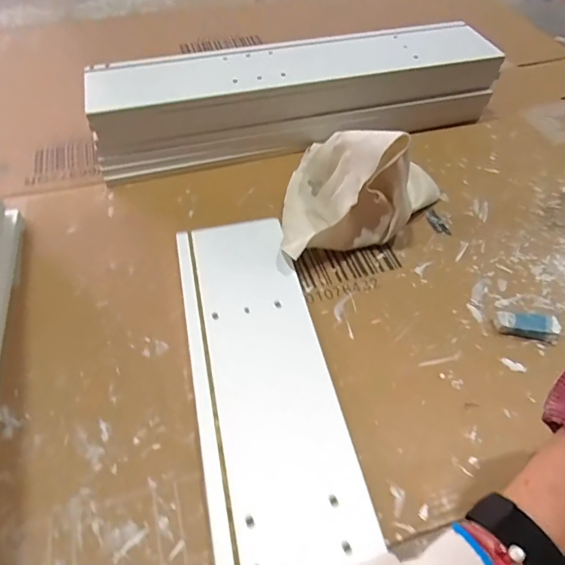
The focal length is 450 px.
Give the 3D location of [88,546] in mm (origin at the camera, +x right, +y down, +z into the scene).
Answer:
(-143, 194, 335)

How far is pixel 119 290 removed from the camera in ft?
1.59

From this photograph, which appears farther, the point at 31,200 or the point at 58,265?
the point at 31,200

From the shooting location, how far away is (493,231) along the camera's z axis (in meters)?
0.55

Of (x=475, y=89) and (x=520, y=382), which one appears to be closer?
(x=520, y=382)

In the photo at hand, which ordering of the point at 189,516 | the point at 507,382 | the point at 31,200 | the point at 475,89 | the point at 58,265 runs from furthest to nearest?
the point at 475,89 → the point at 31,200 → the point at 58,265 → the point at 507,382 → the point at 189,516

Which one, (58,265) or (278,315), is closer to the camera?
(278,315)

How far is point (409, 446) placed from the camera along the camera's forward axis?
14.98 inches

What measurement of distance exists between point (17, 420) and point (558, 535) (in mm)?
407

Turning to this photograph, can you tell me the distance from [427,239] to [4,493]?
0.48 metres

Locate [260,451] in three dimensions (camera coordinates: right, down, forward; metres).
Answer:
(-0.018, 0.137, 0.367)

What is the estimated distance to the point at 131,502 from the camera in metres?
0.35

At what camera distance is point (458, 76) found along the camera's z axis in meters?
0.62

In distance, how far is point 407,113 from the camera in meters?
0.65

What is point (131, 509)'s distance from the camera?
0.35 m

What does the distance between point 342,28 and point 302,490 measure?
1.00 meters

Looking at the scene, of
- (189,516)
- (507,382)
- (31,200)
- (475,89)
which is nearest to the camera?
(189,516)

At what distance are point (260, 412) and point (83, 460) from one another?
0.491 feet

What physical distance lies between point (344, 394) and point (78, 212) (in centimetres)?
38.8

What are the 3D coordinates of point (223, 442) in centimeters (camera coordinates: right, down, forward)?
(-4.9, 13.2, 37.5)

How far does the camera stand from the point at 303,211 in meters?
0.56

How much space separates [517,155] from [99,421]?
62.3cm

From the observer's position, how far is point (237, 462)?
364mm
